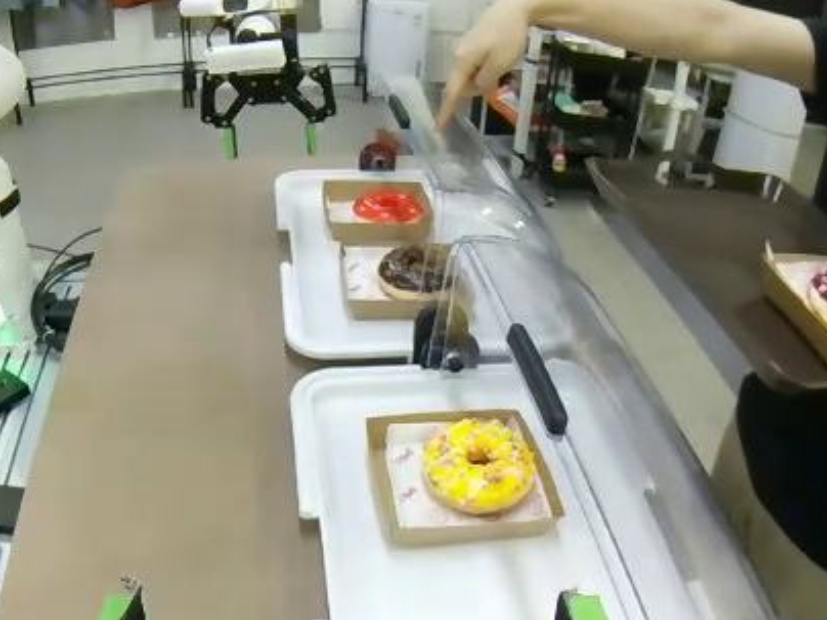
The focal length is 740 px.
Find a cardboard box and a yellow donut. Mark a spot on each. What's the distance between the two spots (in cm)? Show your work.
Cardboard box: pixel (541, 512), depth ≈ 58.4 cm
Yellow donut: pixel (482, 471), depth ≈ 59.4 cm
Gap in the image plane ≈ 5.9 cm
Depth gap = 59.4 − 58.4 = 1.0 cm
Distance = √(gap in the image plane² + depth gap²) = √(5.9² + 1.0²) = 6.0 cm
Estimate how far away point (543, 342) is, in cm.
47.0
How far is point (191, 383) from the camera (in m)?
0.73
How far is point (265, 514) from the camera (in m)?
0.60
